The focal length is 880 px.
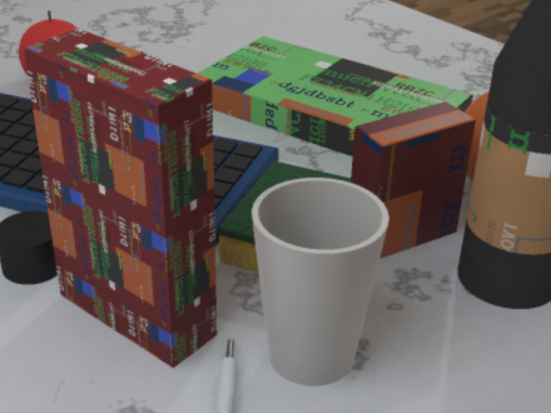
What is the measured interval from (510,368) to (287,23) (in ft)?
1.65

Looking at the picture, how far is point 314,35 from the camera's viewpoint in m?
0.86

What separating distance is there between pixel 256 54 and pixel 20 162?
0.781 feet

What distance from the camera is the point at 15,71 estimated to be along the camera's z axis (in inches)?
30.77

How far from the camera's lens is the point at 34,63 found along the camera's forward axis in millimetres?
433

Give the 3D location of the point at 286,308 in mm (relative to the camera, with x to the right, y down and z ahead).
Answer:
(5, 50, 433)

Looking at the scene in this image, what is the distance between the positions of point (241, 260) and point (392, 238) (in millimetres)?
96

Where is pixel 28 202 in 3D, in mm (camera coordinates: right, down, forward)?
(-166, -3, 585)

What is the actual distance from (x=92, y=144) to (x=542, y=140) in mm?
229

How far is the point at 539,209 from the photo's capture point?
19.02 inches

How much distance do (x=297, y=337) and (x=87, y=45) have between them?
0.18 metres

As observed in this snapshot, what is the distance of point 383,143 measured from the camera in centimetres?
51.2

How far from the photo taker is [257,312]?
0.51m

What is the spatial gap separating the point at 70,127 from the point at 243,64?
1.068ft

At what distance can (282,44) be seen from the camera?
77.9 centimetres

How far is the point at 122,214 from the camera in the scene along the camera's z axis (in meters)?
0.44

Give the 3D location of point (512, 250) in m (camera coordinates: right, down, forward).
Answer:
(0.133, 0.025, 0.501)

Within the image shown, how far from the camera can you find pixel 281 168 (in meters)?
0.60
